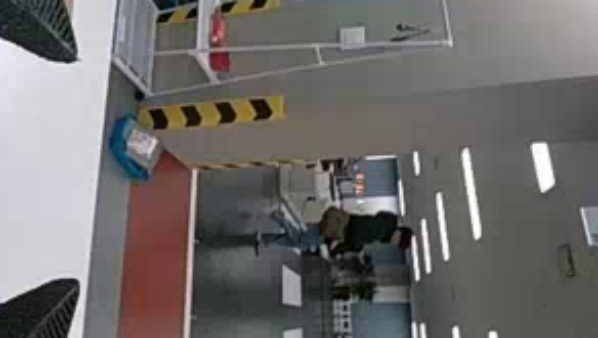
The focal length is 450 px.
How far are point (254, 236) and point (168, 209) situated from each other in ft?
8.045

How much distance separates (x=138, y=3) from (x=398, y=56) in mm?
1361

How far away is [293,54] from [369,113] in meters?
0.494

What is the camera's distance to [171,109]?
2315 mm

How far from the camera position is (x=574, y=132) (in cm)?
262.4

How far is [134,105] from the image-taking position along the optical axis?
230.8 centimetres

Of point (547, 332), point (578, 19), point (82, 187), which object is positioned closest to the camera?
point (82, 187)

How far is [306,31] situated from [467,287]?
232.26 inches

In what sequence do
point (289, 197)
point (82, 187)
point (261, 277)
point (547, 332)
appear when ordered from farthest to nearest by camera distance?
point (289, 197) → point (261, 277) → point (547, 332) → point (82, 187)

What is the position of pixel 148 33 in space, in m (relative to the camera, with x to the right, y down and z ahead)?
(-0.829, -0.743, 2.364)

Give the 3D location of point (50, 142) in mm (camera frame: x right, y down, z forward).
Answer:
(-277, -30, 467)

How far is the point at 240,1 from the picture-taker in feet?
8.077

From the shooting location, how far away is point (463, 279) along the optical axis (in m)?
7.320

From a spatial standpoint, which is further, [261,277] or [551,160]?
[261,277]

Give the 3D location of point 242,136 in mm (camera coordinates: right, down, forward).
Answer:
(-325, -185, 2503)

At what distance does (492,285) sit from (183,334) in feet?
14.340

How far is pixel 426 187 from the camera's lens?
33.132 feet

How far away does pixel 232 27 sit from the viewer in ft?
7.976

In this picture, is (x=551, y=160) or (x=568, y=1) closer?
(x=568, y=1)

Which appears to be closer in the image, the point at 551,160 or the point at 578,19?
the point at 578,19

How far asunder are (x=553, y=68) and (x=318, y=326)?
9748 mm

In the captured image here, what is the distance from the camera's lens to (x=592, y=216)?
2.768m

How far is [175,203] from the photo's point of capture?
2.810 meters
